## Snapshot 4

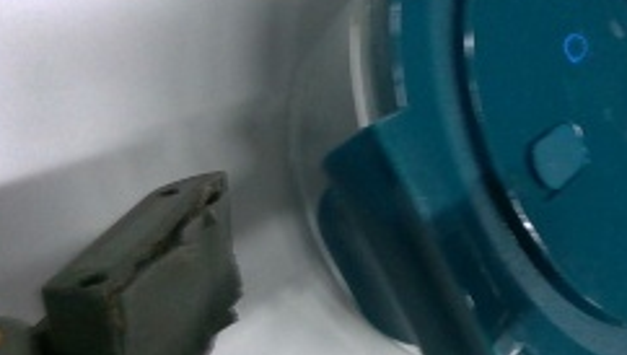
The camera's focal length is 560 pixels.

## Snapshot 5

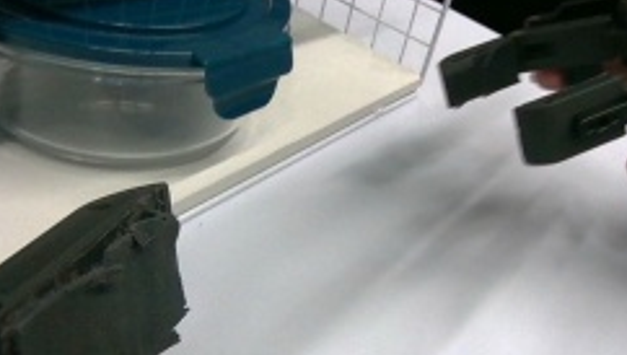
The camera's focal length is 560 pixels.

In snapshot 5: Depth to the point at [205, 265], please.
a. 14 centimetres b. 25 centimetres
b
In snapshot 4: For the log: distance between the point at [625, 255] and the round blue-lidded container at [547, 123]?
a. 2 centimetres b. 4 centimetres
b
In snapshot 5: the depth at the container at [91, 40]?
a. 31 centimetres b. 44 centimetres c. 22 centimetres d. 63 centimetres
c
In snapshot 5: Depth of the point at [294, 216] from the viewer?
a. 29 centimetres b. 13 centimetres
a
